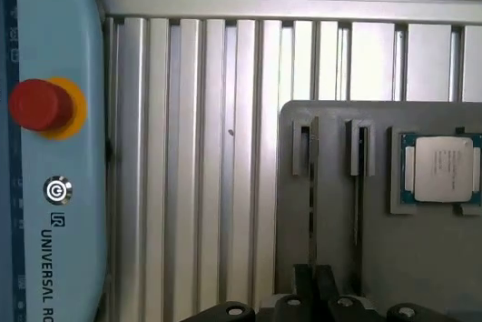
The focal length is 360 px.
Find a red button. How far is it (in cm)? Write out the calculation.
Location: (41, 106)
Opposite edges: (41, 80), (41, 130)
Size in pixels = 130 − 80 = 50 px
Actual size ≈ 2.7 cm
Depth = focal length × actual size ÷ size in pixels = 360 × 2.7 ÷ 50 = 19.4 cm
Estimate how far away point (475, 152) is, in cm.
23.0
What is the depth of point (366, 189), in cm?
24.2
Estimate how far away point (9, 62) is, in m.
0.217
